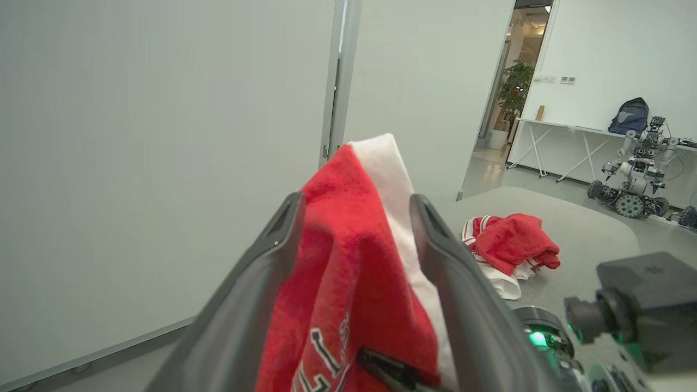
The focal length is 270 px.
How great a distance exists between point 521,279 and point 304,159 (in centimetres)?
55.5

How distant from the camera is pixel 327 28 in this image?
642mm

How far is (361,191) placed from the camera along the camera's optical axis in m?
0.111

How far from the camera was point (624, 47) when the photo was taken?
291.3 cm

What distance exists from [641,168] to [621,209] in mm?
462

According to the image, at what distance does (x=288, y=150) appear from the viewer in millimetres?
679

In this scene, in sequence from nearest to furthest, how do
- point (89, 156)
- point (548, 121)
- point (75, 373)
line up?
point (89, 156)
point (75, 373)
point (548, 121)

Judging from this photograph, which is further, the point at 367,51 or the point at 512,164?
the point at 512,164

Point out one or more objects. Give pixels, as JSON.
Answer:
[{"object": "cloth", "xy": [349, 283]}]

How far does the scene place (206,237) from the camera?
1.982 ft

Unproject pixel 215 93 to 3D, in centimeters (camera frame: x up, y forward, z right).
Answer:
(18.5, 52.0, -26.4)

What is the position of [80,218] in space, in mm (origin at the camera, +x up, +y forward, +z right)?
(-52, 436, -462)

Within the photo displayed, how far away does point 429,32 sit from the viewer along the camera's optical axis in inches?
34.88

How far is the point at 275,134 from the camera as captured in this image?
2.104ft

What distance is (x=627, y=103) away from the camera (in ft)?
9.494

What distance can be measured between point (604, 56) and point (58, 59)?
464.9cm

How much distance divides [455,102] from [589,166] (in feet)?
11.260

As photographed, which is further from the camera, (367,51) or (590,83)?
(590,83)
